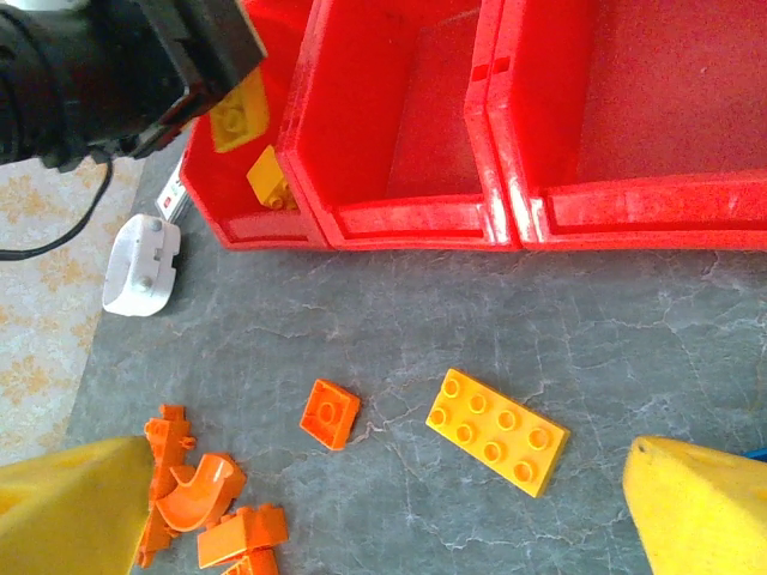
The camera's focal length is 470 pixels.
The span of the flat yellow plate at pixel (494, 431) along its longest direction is 0.063 metres.
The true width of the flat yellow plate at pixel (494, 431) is 0.031 metres.
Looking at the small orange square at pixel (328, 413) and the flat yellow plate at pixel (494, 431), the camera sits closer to the flat yellow plate.
